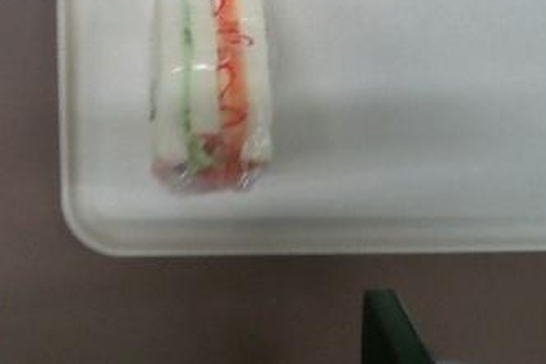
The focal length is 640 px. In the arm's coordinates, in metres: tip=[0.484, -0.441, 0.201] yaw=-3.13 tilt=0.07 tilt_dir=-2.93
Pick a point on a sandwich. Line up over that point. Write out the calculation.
Sandwich: pixel (213, 55)
Going straight down, the gripper lands at: (180, 179)
Offset right in the image ≈ 0.016 m
Offset up in the image ≈ 0.050 m
Image right, in the arm's axes = (cos(yaw), sin(yaw)) = (cos(-3.13), sin(-3.13)) = (-1.000, -0.012)
Image up, in the arm's axes = (-sin(yaw), cos(yaw)) = (0.012, -1.000)
Move = offset right * image right + offset up * image up = 0.016 * (-1.000, -0.012) + 0.050 * (0.012, -1.000) = (-0.015, -0.050) m
Target = tip + move = (0.484, -0.441) + (-0.015, -0.050) = (0.469, -0.491) m
Length of the move = sqrt((-0.015)^2 + (-0.050)^2) = 0.052 m
Lined up already (within 0.02 m)? 0.052 >= 0.02, so no
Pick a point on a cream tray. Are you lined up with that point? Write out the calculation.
Cream tray: pixel (487, 2)
Going straight down, the gripper lands at: (180, 179)
Offset right in the image ≈ 0.177 m
Offset up in the image ≈ 0.070 m
Image right, in the arm's axes = (cos(yaw), sin(yaw)) = (cos(-3.13), sin(-3.13)) = (-1.000, -0.012)
Image up, in the arm's axes = (-sin(yaw), cos(yaw)) = (0.012, -1.000)
Move = offset right * image right + offset up * image up = 0.177 * (-1.000, -0.012) + 0.070 * (0.012, -1.000) = (-0.176, -0.072) m
Target = tip + move = (0.484, -0.441) + (-0.176, -0.072) = (0.308, -0.513) m
Length of the move = sqrt((-0.176)^2 + (-0.072)^2) = 0.190 m
Lined up (within 0.02 m)? 0.190 >= 0.02, so no
